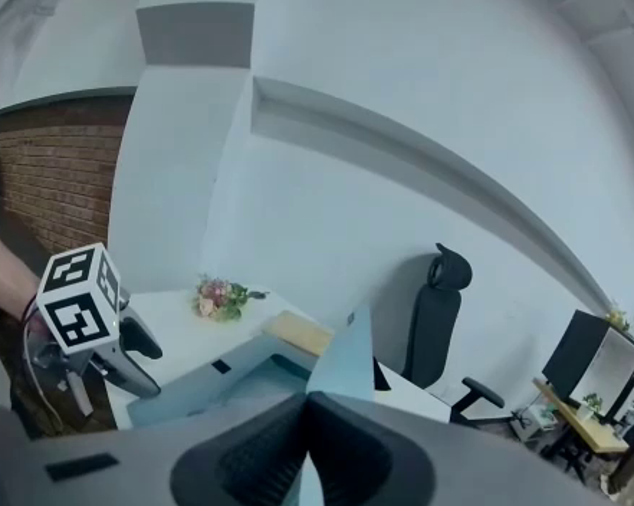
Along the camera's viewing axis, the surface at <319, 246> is 89.7 cm out.
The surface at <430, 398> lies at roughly 47.8 cm from the camera.
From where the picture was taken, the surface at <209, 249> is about 71.2 cm away.
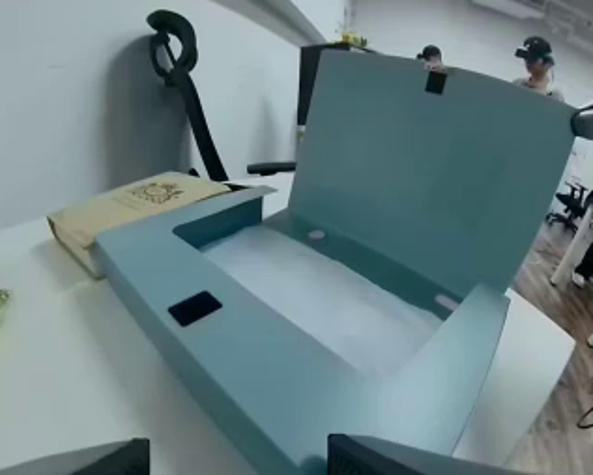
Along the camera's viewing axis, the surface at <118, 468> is 5.1 cm out.
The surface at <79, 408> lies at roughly 13.3 cm from the camera.
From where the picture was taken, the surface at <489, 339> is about 18.1 cm away.
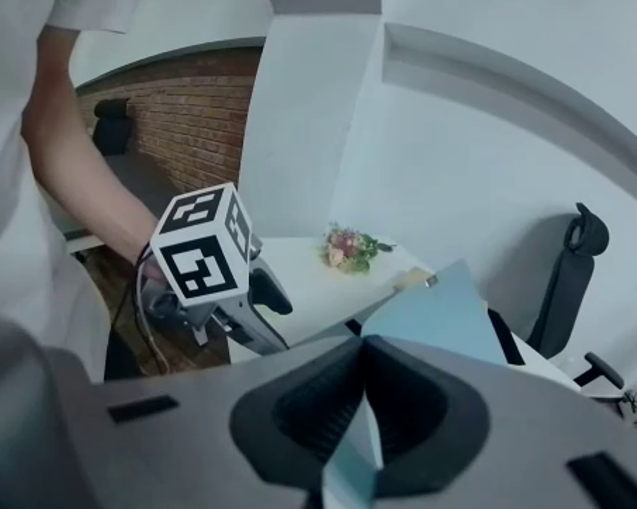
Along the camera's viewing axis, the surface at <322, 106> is 55.6 cm out.
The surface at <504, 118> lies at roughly 46.4 cm from the camera.
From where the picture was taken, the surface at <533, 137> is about 43.7 cm away.
